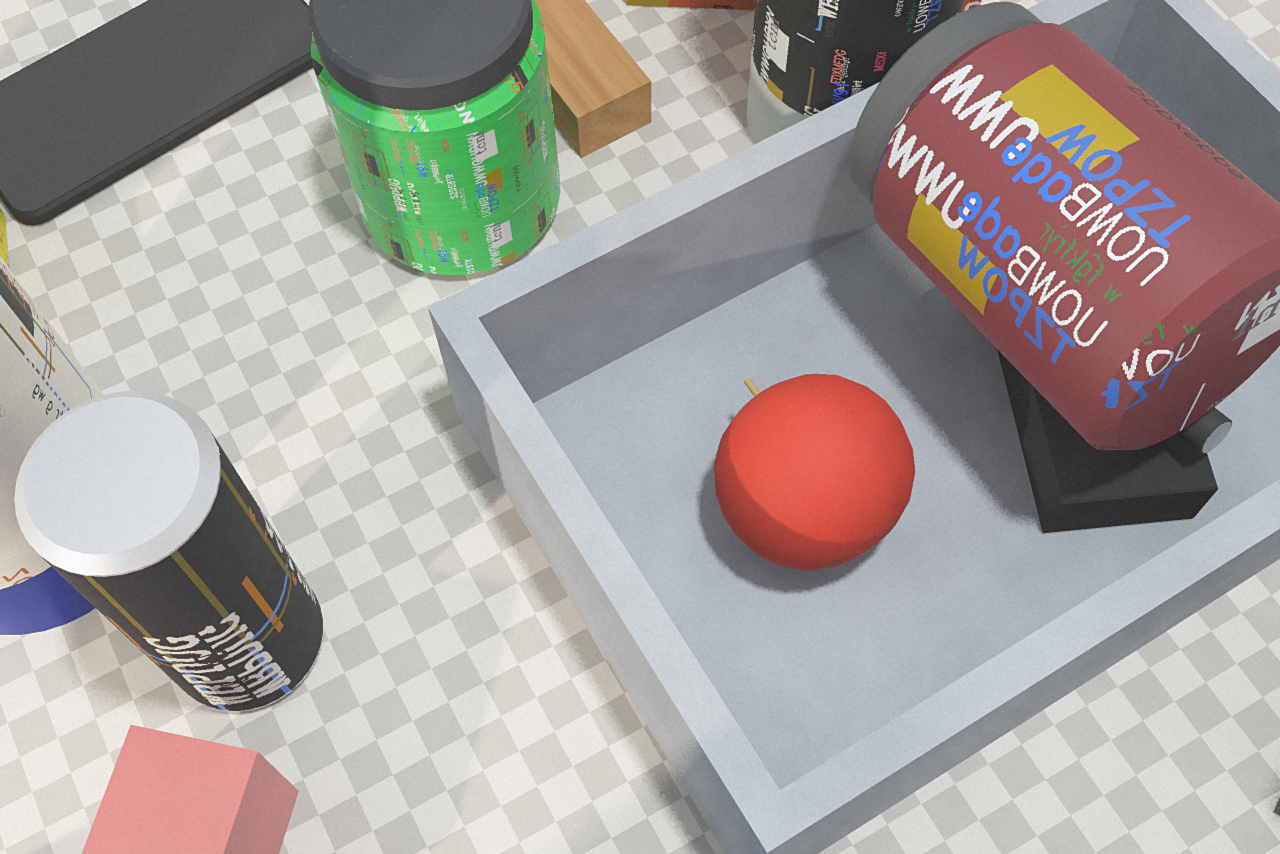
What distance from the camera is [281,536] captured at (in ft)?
1.63

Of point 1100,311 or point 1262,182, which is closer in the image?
point 1100,311

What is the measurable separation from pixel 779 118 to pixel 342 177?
7.01 inches

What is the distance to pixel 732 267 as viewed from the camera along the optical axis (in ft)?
1.69

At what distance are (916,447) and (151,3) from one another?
14.82 inches

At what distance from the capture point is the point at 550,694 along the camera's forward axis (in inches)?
18.52

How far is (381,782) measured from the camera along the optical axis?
18.02 inches

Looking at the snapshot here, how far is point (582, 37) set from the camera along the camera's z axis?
22.37 inches

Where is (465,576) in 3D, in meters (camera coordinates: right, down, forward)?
(-0.061, 0.052, 0.490)

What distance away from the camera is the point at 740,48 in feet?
1.96

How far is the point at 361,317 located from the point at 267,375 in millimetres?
42

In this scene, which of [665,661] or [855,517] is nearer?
[665,661]

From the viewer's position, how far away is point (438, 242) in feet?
1.71

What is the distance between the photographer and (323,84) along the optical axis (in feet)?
1.55

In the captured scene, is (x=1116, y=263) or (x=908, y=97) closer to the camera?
(x=1116, y=263)

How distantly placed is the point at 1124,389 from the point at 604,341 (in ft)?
0.62

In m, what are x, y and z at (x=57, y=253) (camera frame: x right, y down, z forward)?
(-0.231, -0.069, 0.554)
